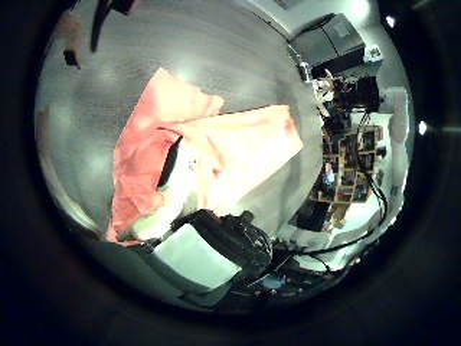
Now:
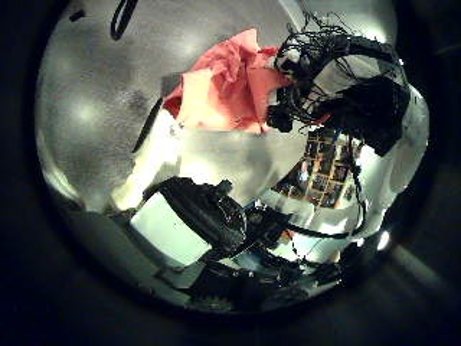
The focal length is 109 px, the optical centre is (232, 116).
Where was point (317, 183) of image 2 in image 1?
[346, 179]
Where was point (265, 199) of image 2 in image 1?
[280, 235]
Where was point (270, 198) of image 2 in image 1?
[285, 233]
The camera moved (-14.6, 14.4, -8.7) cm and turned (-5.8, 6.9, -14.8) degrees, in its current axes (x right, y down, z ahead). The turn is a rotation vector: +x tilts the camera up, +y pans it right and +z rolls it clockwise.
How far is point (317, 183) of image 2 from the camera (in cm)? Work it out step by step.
In image 1: (346, 179)
Lens distortion: too large to triangulate
Depth ~ 167.1 cm
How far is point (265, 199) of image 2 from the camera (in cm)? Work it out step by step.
In image 1: (280, 235)
Lens distortion: too large to triangulate
Depth ~ 49.8 cm
